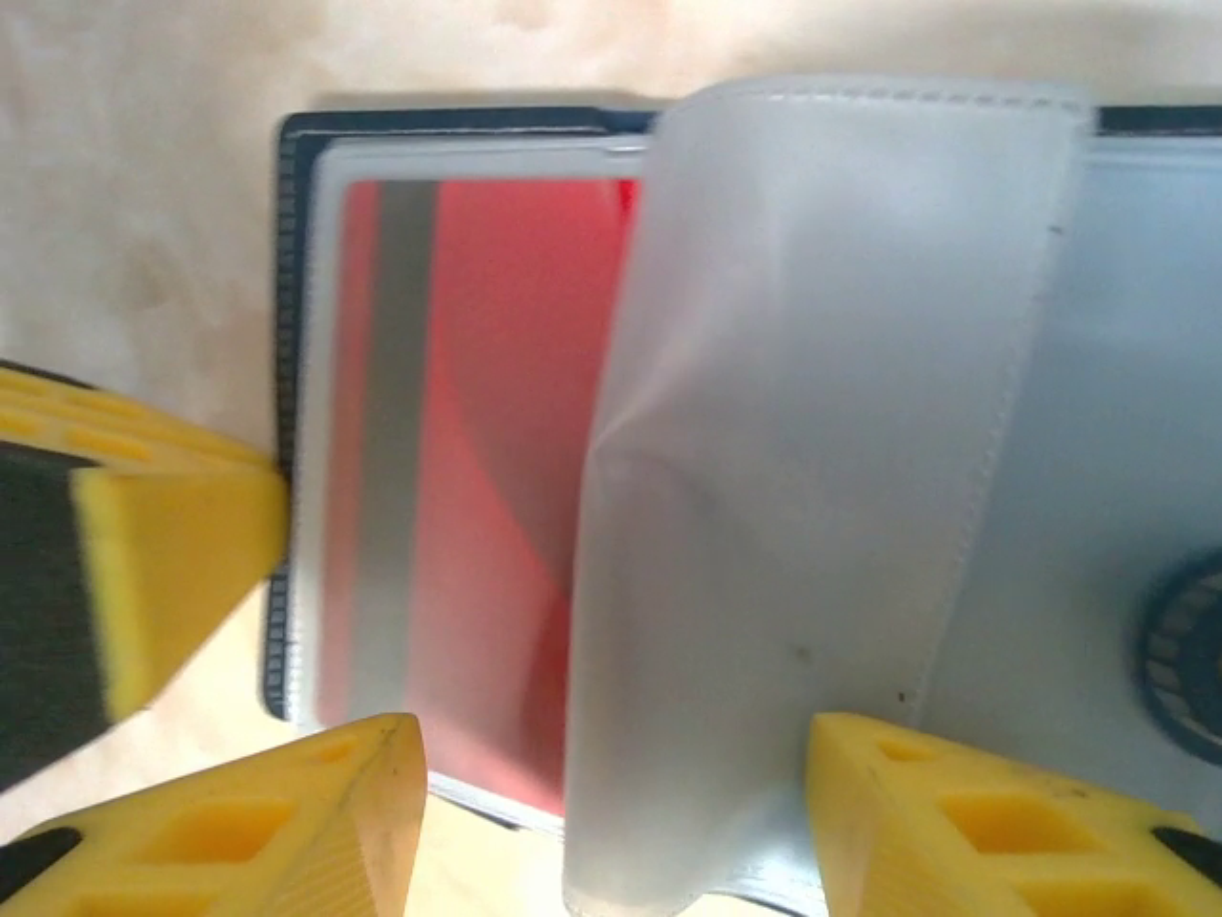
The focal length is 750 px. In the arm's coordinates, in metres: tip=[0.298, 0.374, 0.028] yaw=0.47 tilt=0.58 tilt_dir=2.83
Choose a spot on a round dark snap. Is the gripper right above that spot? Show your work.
Round dark snap: at (1192, 660)
Going straight down, the gripper lands at: (639, 729)
Error right in the picture: about 0.062 m
Error up in the picture: about 0.016 m
Picture right, in the arm's axes = (cos(yaw), sin(yaw)) = (cos(0.47), sin(0.47)) = (0.892, 0.453)
Picture up, in the arm's axes = (-sin(yaw), cos(yaw)) = (-0.453, 0.892)
Move = error right * picture right + error up * picture up = 0.062 * (0.892, 0.453) + 0.016 * (-0.453, 0.892) = (0.048, 0.042) m
Target = tip + move = (0.298, 0.374) + (0.048, 0.042) = (0.346, 0.416) m
Length of the move = sqrt(0.048^2 + 0.042^2) = 0.064 m
Lined up (within 0.02 m)? 0.064 >= 0.02, so no
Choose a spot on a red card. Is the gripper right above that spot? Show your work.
Red card: at (478, 421)
Going straight down, the gripper lands at: (639, 729)
Error right in the picture: about -0.025 m
Error up in the picture: about 0.041 m
Picture right, in the arm's axes = (cos(yaw), sin(yaw)) = (cos(0.47), sin(0.47)) = (0.892, 0.453)
Picture up, in the arm's axes = (-sin(yaw), cos(yaw)) = (-0.453, 0.892)
Move = error right * picture right + error up * picture up = -0.025 * (0.892, 0.453) + 0.041 * (-0.453, 0.892) = (-0.041, 0.025) m
Target = tip + move = (0.298, 0.374) + (-0.041, 0.025) = (0.257, 0.399) m
Length of the move = sqrt((-0.041)^2 + 0.025^2) = 0.048 m
Lined up (within 0.02 m)? 0.048 >= 0.02, so no
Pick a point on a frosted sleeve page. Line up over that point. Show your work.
Frosted sleeve page: at (821, 440)
Going straight down, the gripper lands at: (639, 729)
Error right in the picture: about 0.024 m
Error up in the picture: about 0.038 m
Picture right, in the arm's axes = (cos(yaw), sin(yaw)) = (cos(0.47), sin(0.47)) = (0.892, 0.453)
Picture up, in the arm's axes = (-sin(yaw), cos(yaw)) = (-0.453, 0.892)
Move = error right * picture right + error up * picture up = 0.024 * (0.892, 0.453) + 0.038 * (-0.453, 0.892) = (0.004, 0.045) m
Target = tip + move = (0.298, 0.374) + (0.004, 0.045) = (0.302, 0.419) m
Length of the move = sqrt(0.004^2 + 0.045^2) = 0.045 m
Lined up already (within 0.02 m)? 0.045 >= 0.02, so no
